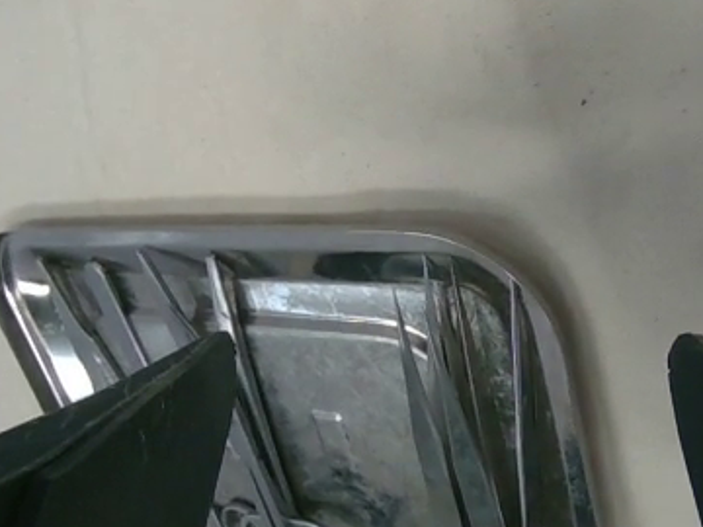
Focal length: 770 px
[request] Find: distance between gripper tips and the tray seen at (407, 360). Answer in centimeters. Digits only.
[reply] 7.6
